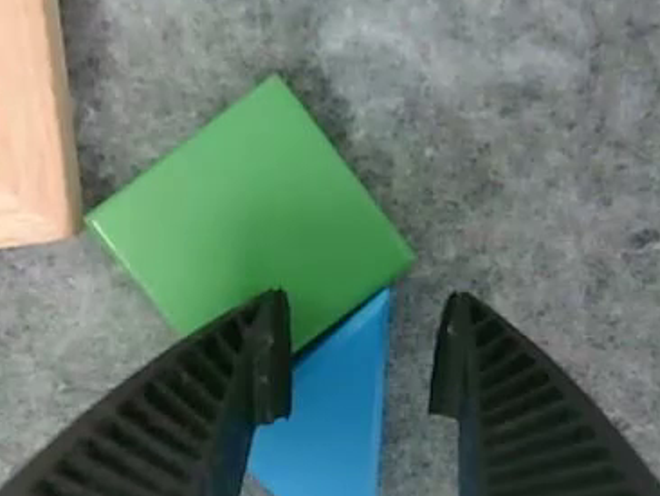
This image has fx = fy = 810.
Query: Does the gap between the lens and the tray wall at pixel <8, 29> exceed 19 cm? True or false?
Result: False.
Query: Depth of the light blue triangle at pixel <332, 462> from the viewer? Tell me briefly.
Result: Looks like 13 cm.
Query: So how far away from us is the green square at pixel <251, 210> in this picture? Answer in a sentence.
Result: It's 12 cm away.
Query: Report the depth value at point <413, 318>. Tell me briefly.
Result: Roughly 13 cm.
